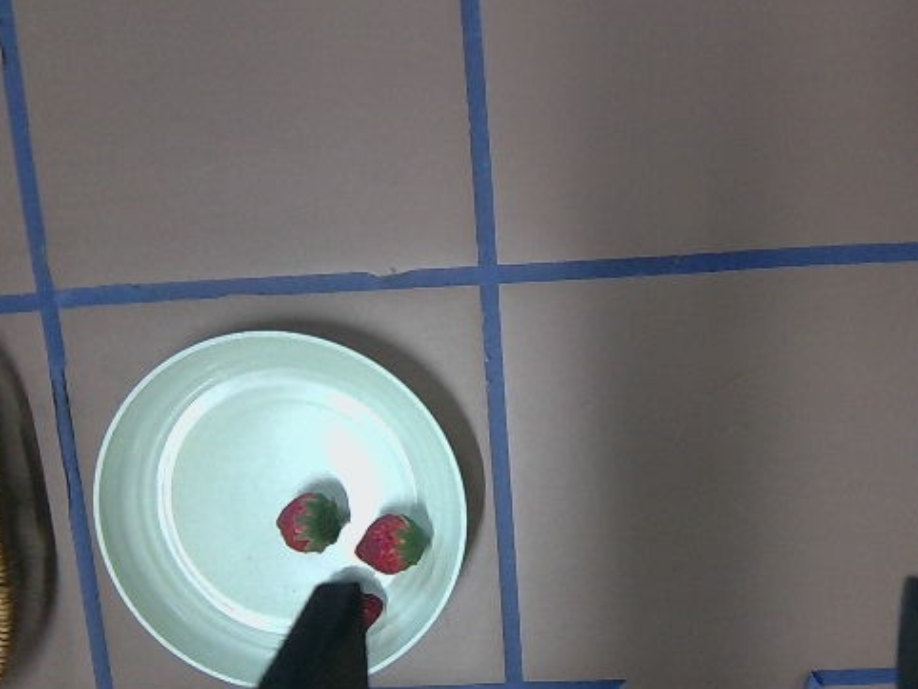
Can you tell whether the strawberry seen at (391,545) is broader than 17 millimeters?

Yep

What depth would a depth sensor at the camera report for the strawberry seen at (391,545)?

The strawberry seen at (391,545) sits about 463 millimeters away.

